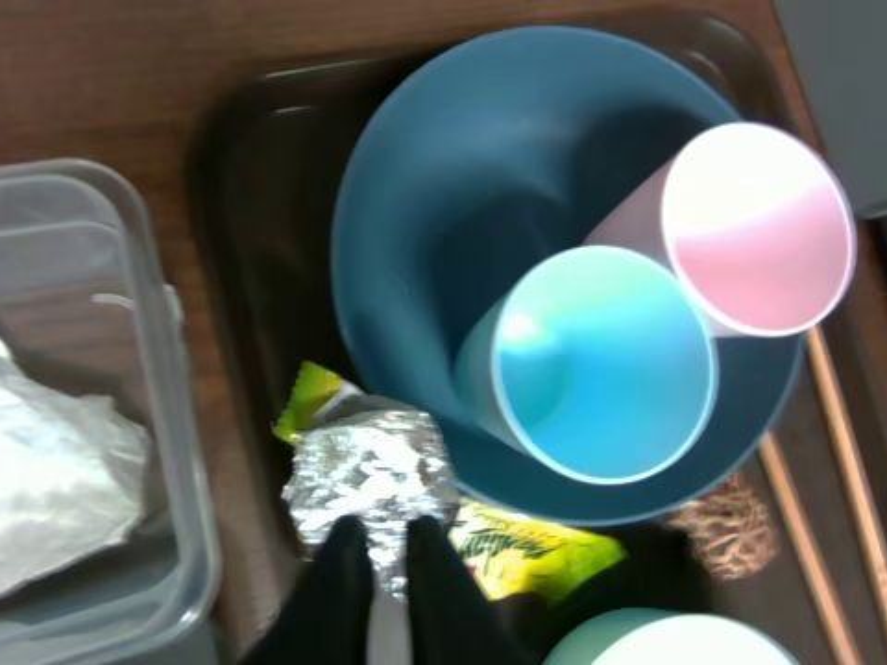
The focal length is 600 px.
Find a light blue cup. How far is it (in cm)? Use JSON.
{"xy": [588, 353], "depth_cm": 25.9}
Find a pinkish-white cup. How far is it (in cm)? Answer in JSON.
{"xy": [740, 218], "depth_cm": 22.8}
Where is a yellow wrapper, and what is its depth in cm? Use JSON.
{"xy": [525, 555], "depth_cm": 24.8}
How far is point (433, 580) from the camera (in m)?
0.070
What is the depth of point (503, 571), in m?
0.249
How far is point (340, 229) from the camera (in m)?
0.232
